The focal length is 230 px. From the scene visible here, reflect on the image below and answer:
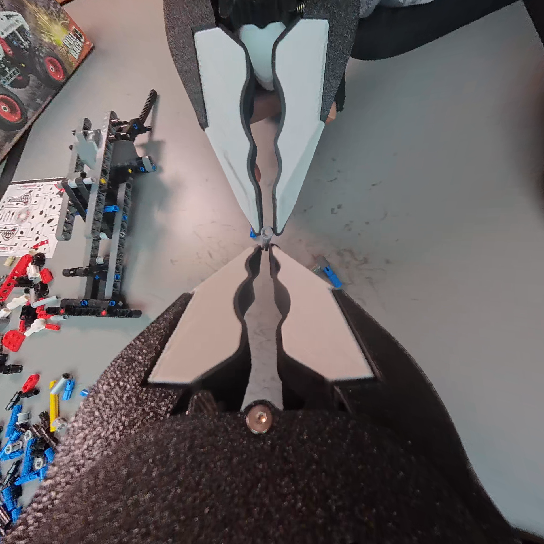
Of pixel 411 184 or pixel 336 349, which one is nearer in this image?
pixel 336 349

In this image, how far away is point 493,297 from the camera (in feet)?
0.440

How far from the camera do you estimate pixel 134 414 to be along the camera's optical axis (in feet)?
0.183

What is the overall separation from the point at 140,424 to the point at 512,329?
7.14 inches

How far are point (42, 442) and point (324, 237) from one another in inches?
11.02

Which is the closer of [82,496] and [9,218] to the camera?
[82,496]

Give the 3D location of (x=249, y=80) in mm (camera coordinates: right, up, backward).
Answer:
(-12, 97, -116)

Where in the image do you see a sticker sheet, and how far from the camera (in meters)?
(26, 218), 0.282 meters

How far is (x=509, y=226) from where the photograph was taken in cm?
14.2

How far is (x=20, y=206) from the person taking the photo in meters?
0.291

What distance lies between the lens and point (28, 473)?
0.595 feet

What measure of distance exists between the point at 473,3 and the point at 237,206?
24.4 centimetres

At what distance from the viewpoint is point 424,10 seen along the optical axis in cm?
18.2

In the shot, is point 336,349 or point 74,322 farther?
point 74,322

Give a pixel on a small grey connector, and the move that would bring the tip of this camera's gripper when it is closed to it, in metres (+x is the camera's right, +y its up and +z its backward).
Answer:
[266, 233], offset (-0.004, 0.010, 0.008)

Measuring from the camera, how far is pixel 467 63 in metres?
0.179

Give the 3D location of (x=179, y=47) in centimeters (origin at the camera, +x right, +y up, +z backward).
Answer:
(-4.6, 11.2, -11.4)

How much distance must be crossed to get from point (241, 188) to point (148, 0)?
46.4cm

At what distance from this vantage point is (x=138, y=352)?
7.1 centimetres
